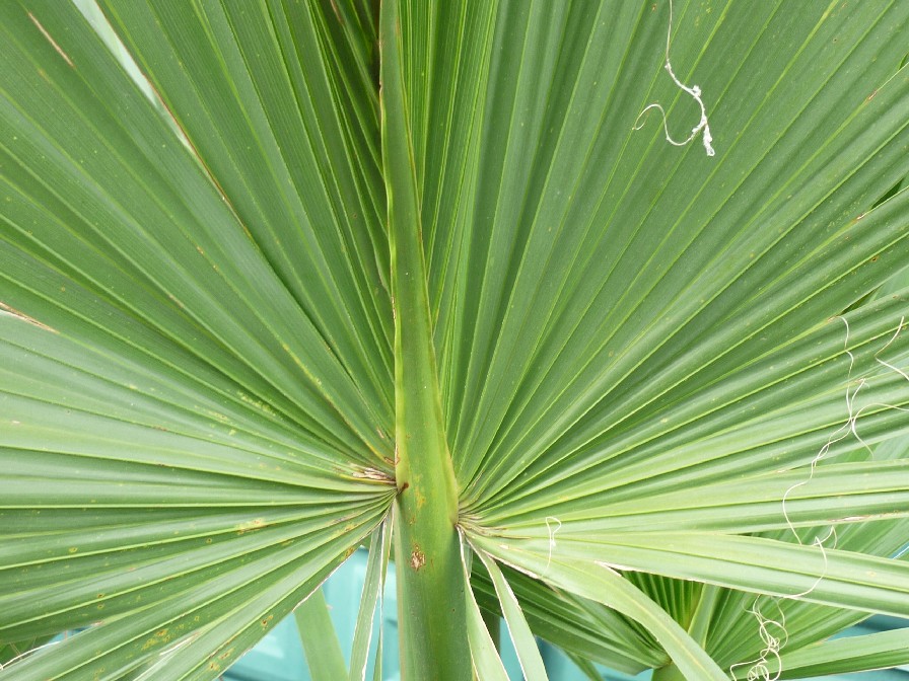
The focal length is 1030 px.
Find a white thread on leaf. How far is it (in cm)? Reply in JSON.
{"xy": [551, 538], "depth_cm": 70.7}
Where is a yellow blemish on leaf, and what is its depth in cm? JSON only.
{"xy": [51, 40], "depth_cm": 60.4}
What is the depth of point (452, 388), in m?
0.74
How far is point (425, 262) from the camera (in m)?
0.70
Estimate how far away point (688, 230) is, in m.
0.68
